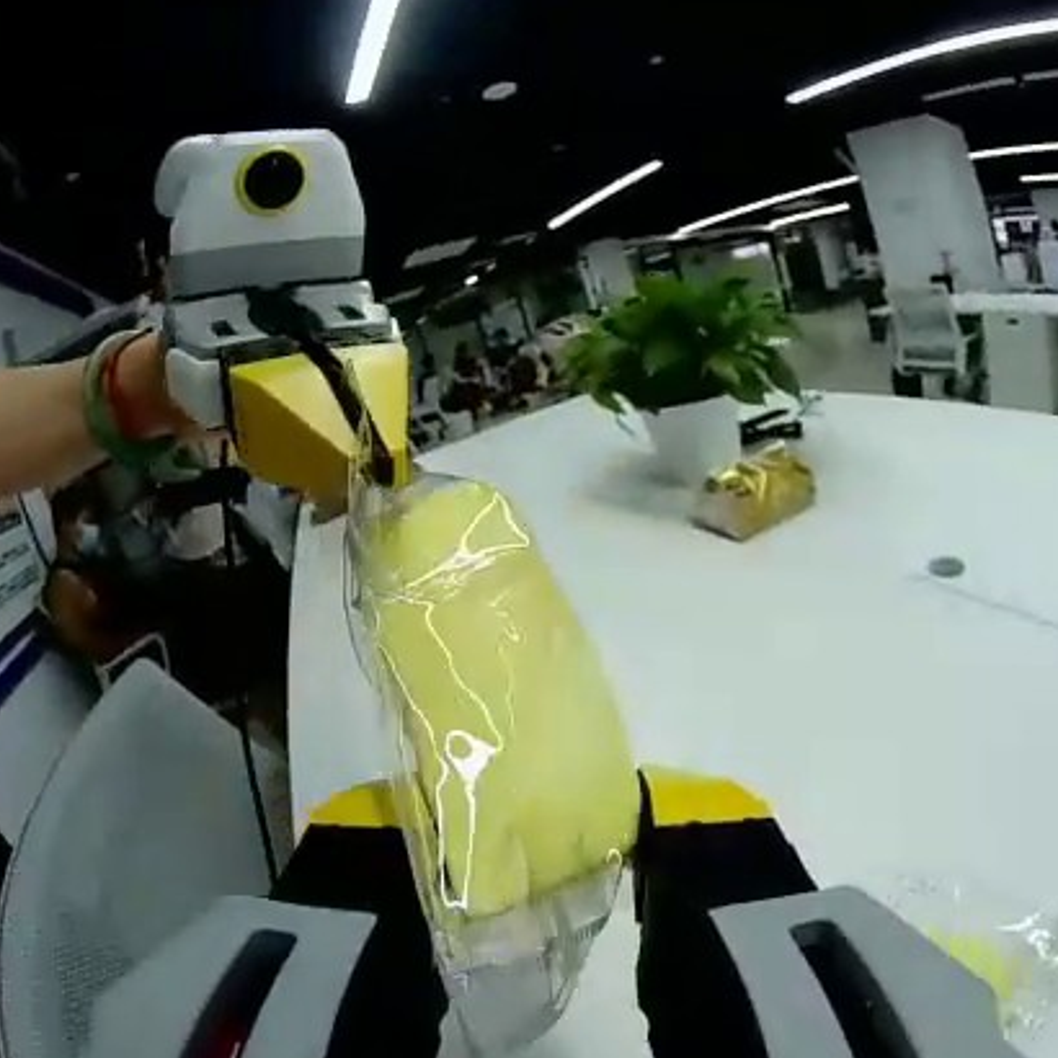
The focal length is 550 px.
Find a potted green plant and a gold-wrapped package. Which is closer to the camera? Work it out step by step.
Potted green plant: at (682, 365), depth ≈ 70.7 cm
Gold-wrapped package: at (757, 489), depth ≈ 58.6 cm
Comparison: 58.6 < 70.7
Answer: gold-wrapped package
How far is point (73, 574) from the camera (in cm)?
138.4
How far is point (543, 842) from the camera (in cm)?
7.6
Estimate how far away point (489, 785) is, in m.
0.079
